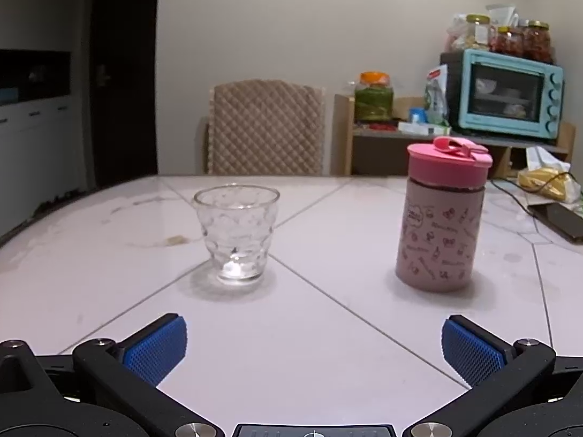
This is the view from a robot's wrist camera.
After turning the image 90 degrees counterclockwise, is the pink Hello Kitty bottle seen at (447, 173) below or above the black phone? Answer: Below.
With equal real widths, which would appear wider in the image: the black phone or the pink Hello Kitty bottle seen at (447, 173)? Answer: The pink Hello Kitty bottle.
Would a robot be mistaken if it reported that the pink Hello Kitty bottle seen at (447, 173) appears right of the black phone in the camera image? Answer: Yes.
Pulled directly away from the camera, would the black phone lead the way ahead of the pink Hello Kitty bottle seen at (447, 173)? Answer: Yes.
